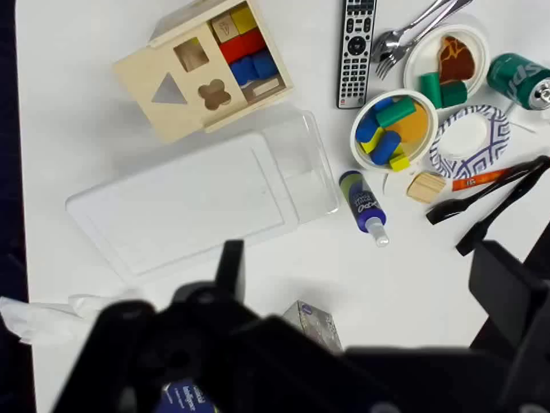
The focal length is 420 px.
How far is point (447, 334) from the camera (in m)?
1.160
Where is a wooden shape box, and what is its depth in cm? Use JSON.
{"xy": [217, 74], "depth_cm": 55.2}
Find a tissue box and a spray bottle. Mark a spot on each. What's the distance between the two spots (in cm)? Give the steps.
Tissue box: at (311, 324), depth ≈ 95.9 cm
Spray bottle: at (360, 201), depth ≈ 74.4 cm
Difference in the image plane ≈ 28.5 cm
Depth difference = 95.9 - 74.4 = 21.5 cm
Straight-line distance = √(difference in the image plane² + depth difference²) = √(28.5² + 21.5²) = 35.7 cm
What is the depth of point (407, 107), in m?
0.688
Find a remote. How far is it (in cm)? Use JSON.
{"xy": [356, 55], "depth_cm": 67.6}
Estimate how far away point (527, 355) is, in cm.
8.6
